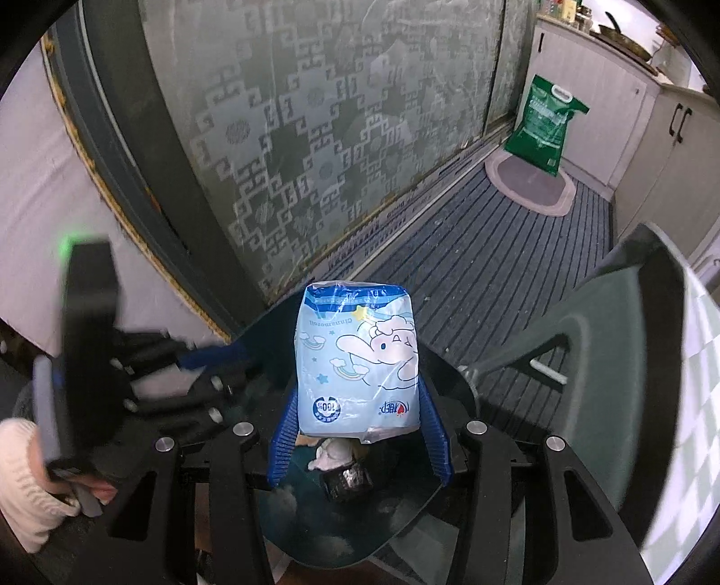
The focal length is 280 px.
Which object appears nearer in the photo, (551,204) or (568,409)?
(568,409)

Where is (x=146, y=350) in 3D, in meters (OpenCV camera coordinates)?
(-0.150, 0.033, 0.150)

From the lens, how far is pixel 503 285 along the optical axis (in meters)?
0.610

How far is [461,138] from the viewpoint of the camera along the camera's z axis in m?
0.663

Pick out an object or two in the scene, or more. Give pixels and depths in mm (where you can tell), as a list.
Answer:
- oval rug (531, 180): 856 mm
- frosted patterned glass door (338, 135)
- light blue tissue pack (358, 356): 113 mm

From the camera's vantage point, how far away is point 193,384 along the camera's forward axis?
0.148 meters

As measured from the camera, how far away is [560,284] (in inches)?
23.90

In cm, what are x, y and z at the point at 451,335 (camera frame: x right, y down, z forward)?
(19.0, 6.7, 54.9)

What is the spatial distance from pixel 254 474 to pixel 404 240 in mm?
662

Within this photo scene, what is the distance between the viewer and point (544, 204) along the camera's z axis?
0.779 meters

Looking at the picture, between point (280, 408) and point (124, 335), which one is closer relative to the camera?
point (280, 408)

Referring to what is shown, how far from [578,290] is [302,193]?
346 millimetres

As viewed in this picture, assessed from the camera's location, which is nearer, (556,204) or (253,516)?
(253,516)

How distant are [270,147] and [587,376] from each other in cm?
35.5

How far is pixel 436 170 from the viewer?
641 millimetres

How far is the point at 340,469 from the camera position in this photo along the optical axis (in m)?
0.398

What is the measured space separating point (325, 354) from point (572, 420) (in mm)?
142

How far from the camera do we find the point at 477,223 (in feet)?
2.360
